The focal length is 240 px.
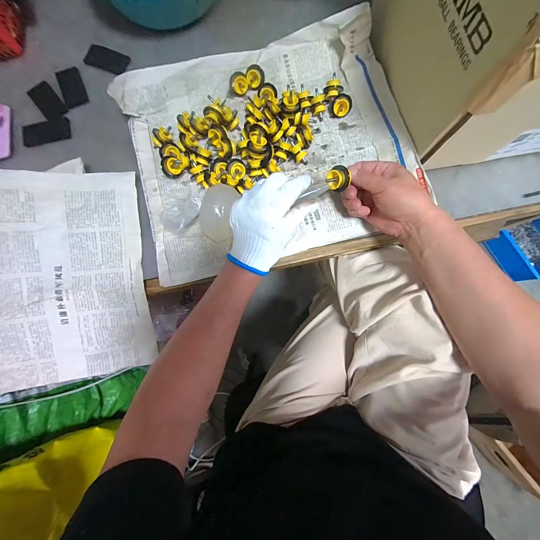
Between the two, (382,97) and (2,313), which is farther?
(382,97)

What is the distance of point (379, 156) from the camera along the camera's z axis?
403 mm

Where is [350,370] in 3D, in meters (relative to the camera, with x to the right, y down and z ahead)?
(0.138, 0.171, 0.406)

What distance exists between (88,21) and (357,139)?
588 millimetres

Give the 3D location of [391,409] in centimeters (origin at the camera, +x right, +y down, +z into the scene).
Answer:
(18.0, 20.6, 35.3)

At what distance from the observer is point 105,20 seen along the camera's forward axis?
18.89 inches

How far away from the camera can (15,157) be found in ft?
1.345

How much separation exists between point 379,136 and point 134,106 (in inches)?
16.67

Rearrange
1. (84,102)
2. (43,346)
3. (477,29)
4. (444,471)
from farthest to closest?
(84,102) → (43,346) → (444,471) → (477,29)

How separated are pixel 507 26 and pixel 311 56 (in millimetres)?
298

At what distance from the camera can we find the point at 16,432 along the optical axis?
20.23 inches

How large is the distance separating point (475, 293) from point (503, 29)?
0.261m

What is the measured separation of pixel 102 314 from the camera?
1.268 feet

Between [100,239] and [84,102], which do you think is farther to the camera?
[84,102]

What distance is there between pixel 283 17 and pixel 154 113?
0.334 metres

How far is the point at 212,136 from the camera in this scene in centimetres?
39.9

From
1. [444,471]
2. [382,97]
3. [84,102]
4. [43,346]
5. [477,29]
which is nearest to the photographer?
[477,29]

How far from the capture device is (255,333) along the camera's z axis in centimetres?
94.9

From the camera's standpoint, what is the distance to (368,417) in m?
0.362

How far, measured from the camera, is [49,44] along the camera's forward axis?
46.6 centimetres

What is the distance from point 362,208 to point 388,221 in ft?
0.133

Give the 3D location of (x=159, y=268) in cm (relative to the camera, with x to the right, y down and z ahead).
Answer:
(-17.5, -0.2, 37.5)

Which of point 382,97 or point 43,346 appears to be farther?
point 382,97
